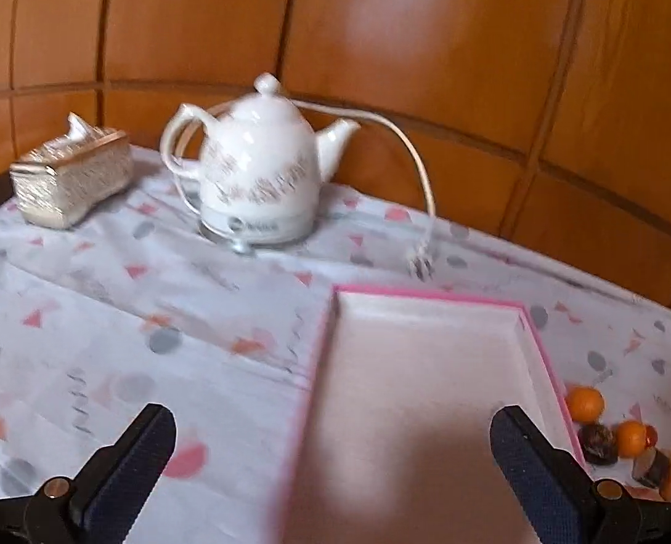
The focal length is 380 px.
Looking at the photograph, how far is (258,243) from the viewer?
0.440m

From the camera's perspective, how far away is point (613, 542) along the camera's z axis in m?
0.043

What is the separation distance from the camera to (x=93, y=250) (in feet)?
1.250

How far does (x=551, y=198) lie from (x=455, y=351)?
0.318 metres

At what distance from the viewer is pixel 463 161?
0.500 meters

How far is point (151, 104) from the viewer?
565 mm

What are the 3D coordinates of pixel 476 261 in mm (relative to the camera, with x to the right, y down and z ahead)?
(195, -16, 501)

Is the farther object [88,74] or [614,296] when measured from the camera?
[88,74]

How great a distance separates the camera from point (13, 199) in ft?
1.523

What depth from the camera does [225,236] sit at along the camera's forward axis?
430 mm

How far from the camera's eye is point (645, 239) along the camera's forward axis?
463 millimetres

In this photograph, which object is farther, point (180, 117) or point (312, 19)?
point (312, 19)

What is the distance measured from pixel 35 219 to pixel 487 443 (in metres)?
0.595

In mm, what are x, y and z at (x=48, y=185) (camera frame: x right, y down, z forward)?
(-364, -117, 374)

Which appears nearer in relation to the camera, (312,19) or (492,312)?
(492,312)

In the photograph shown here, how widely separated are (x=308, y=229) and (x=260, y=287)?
139 millimetres

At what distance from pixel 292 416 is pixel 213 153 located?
291mm

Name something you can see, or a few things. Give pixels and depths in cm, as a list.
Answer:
- white kettle [262, 174]: 38.7 cm
- wooden panelling [397, 20]: 42.2 cm
- pink-edged box [434, 389]: 29.3 cm
- tissue box [74, 180]: 40.2 cm
